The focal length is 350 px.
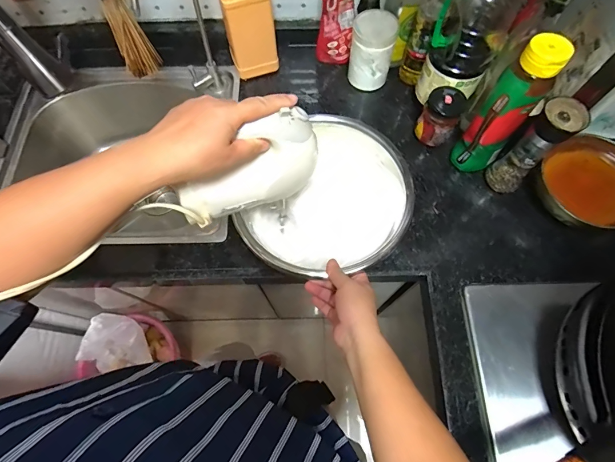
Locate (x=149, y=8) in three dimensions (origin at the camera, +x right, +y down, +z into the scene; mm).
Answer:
(-318, -447, 700)

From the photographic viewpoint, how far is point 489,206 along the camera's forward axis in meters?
0.619

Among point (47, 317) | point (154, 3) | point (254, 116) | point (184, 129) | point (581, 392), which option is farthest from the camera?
point (47, 317)

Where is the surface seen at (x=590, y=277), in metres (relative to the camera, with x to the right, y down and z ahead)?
(0.476, 0.078, 0.585)

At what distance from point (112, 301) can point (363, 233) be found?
831 millimetres

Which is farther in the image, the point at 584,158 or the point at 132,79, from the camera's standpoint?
the point at 132,79

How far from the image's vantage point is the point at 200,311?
1.205 m

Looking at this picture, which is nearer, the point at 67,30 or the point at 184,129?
the point at 184,129

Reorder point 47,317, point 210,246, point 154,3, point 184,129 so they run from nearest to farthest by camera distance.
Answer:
point 184,129
point 210,246
point 154,3
point 47,317

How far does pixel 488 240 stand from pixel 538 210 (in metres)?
0.116

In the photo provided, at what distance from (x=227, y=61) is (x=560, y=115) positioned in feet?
2.098

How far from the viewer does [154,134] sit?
31.0 centimetres

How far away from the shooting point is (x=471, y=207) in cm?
61.9

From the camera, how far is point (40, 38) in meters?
0.741

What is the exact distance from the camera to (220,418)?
0.275m

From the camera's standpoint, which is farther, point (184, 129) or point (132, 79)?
point (132, 79)

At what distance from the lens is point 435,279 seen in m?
0.572

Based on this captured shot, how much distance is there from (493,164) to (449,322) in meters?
0.297

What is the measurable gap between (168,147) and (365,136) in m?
0.362

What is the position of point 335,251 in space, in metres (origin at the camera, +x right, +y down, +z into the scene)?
(0.050, 0.036, 0.613)

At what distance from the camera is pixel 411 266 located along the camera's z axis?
58.2 centimetres

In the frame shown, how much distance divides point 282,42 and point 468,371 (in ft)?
2.348

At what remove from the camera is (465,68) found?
588 mm
